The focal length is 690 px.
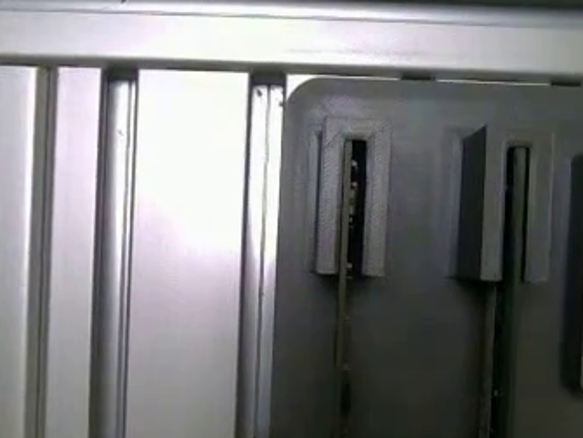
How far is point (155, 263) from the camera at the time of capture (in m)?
0.18

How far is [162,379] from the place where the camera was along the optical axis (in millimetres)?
176

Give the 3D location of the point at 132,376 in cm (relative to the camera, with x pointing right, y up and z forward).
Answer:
(-4.2, -4.1, 17.6)

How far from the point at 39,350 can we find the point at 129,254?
0.115 ft

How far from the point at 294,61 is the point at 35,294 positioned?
9.2 cm

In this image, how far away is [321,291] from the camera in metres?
0.17

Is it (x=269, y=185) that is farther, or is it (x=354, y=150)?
(x=269, y=185)

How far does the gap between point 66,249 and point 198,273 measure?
0.04 metres

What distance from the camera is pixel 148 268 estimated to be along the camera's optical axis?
178mm

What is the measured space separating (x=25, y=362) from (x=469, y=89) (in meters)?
0.14

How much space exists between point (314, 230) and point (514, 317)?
0.166ft

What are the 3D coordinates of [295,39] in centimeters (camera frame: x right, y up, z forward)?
(0.1, 4.7, 18.3)

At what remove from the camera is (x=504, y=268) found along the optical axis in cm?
15.5

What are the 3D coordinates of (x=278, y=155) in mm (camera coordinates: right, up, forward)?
(-4, 16, 182)

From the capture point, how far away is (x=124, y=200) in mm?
181

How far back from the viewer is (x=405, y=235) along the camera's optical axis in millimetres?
173

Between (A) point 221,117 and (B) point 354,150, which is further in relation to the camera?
(A) point 221,117

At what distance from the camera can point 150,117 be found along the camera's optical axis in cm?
18.1

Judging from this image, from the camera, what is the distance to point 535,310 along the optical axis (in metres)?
0.17

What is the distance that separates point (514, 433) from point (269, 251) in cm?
7.7
